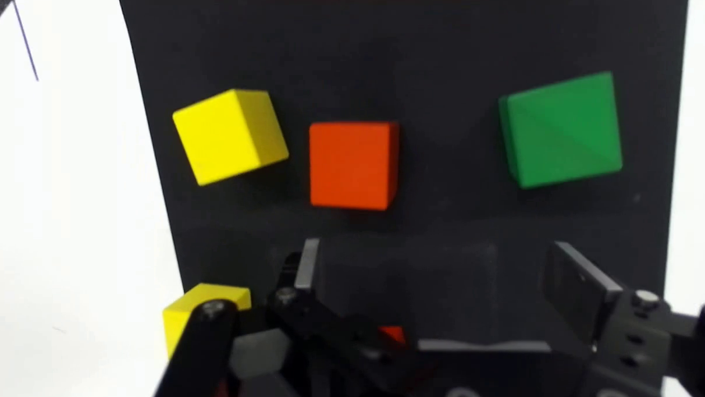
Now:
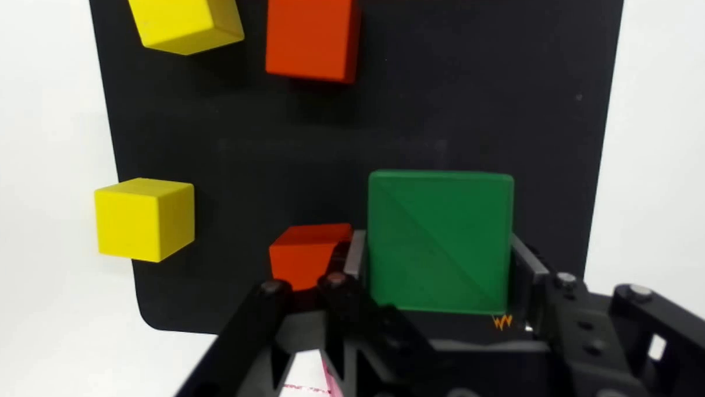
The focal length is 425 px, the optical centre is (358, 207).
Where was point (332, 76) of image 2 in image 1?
[375, 206]
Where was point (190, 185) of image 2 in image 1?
[246, 290]
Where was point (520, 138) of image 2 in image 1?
[574, 240]
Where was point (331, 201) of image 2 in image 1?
[381, 304]
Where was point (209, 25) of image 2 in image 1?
[255, 163]
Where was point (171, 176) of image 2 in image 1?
[229, 282]
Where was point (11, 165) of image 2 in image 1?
[89, 273]
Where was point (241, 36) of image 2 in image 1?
[286, 154]
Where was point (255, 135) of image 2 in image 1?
[304, 244]
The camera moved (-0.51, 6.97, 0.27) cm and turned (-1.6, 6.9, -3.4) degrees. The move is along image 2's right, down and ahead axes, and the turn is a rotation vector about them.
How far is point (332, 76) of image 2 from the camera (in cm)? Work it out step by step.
Match in image 1: (375, 206)
Lens distortion: small
With the camera's turn undone = (375, 206) rotated by (1.6, -6.9, 3.4) degrees = (324, 194)
Shift in y = 194 - 76 = 118 px
Pixels from centre = 194 - 207 = -13 px
Depth = (focal length × move down - pixels from centre × move ahead) / shift = (425 × 6.97 - (-13) × 0.27) / 118 = (2962.25 - (-3.51)) / 118 = 2965.76 / 118 = 25.1 cm
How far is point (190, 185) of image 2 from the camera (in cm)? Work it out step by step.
Match in image 1: (246, 290)
Lens distortion: small
With the camera's turn undone = (246, 290) rotated by (1.6, -6.9, 3.4) degrees = (185, 272)
Shift in y = 272 - 185 = 87 px
Pixels from centre = 272 - 207 = 65 px
Depth = (focal length × move down - pixels from centre × move ahead) / shift = (425 × 6.97 - 65 × 0.27) / 87 = (2962.25 - 17.55) / 87 = 2944.7 / 87 = 33.8 cm
